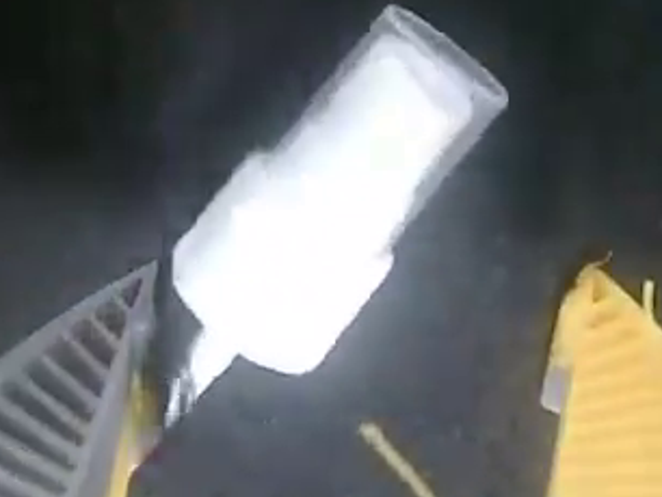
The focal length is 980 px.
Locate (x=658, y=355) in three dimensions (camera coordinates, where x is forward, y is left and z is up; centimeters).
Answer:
(11.4, -3.7, -1.2)

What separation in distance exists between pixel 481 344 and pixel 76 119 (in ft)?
0.219

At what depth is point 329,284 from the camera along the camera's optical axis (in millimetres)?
122

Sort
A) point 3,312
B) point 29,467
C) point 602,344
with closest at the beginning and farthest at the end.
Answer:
point 29,467 < point 602,344 < point 3,312

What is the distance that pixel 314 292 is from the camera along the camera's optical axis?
0.122 metres

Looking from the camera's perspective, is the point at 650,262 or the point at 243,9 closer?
the point at 243,9

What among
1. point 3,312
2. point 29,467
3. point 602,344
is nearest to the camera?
point 29,467

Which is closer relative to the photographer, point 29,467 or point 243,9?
point 29,467

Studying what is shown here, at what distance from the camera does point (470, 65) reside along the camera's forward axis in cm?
12.3

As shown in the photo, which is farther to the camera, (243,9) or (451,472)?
(451,472)

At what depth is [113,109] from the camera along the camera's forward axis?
0.418ft

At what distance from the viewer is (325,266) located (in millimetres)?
121

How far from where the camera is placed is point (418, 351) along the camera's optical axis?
14.8 centimetres

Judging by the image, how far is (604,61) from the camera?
128 mm

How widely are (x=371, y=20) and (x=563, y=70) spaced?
0.026 meters

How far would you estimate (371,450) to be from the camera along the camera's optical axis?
15.6 cm

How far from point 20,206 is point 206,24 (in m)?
0.037

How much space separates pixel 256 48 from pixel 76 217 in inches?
1.39

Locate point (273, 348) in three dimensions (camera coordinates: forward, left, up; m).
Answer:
(0.124, 0.007, -0.013)

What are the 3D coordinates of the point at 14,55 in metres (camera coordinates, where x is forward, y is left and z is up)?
(0.124, 0.041, 0.025)

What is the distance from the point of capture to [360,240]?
12.0 centimetres

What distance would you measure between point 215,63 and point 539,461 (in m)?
0.081

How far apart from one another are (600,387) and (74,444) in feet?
0.185
